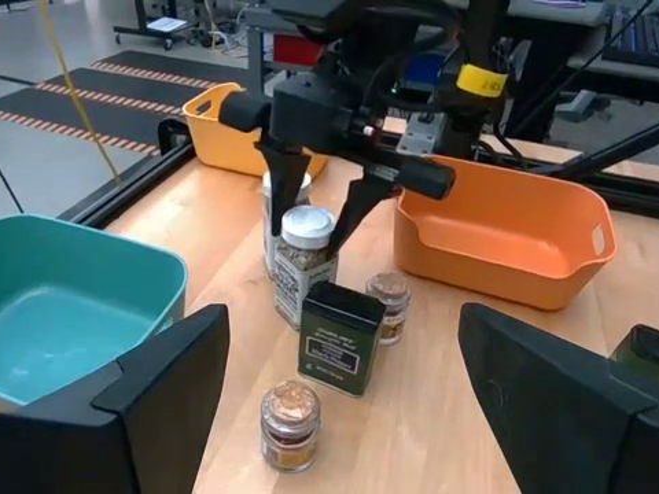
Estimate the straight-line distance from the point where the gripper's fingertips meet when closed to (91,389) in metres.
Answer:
0.061

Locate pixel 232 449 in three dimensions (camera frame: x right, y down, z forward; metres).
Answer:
(-0.070, 0.145, 0.312)

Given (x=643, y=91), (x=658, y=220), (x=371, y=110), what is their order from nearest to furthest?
(x=371, y=110), (x=658, y=220), (x=643, y=91)

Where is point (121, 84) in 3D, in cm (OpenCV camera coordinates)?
(-149.2, -116.6, 308.0)

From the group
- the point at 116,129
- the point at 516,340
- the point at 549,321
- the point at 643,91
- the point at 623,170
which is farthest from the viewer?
the point at 116,129

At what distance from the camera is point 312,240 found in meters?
0.355

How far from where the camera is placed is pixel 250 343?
388 mm

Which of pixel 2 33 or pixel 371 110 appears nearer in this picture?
pixel 371 110

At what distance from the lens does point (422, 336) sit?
41.2cm

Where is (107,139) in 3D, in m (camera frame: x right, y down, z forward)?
(-1.250, -0.607, 2.416)

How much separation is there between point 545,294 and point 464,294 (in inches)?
2.89

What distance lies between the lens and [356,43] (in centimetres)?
29.7

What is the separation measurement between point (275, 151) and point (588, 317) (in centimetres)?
34.6

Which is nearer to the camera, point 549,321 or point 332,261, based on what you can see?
point 332,261

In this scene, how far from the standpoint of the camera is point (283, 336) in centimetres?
39.8

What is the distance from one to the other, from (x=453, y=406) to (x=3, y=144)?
2.870 meters

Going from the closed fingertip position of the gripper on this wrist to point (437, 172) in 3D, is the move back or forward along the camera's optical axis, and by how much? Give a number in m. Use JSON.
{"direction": "forward", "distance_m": 0.190}

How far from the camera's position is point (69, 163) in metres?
2.247

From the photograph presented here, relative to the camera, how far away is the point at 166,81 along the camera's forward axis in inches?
124.31

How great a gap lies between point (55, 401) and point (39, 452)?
21mm

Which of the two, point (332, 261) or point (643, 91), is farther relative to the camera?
point (643, 91)

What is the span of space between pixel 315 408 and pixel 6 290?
312 mm

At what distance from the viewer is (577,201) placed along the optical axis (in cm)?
49.9

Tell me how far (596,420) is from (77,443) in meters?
0.069

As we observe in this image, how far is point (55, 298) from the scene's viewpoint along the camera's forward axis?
403 mm

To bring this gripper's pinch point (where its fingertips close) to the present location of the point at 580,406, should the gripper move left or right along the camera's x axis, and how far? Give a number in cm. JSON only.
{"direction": "right", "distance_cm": 3.5}

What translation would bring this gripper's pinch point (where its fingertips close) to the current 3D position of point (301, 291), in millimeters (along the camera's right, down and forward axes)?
(-27, 18, 272)
